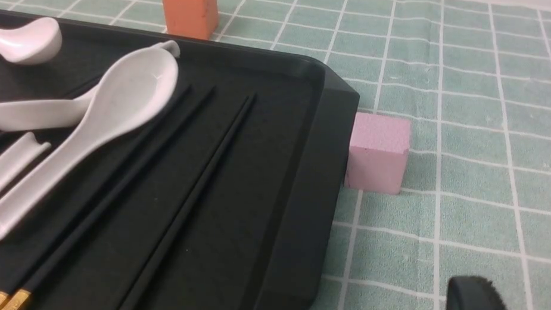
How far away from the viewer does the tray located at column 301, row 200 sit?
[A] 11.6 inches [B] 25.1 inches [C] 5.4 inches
A
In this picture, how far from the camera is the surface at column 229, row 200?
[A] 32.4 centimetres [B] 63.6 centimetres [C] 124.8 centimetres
A
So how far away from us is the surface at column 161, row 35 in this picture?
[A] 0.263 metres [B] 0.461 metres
B
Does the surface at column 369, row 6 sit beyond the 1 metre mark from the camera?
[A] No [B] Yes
A
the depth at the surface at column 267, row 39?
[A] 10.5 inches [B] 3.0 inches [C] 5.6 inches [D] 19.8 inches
D
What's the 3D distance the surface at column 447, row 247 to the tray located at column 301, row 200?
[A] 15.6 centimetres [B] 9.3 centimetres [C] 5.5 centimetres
B
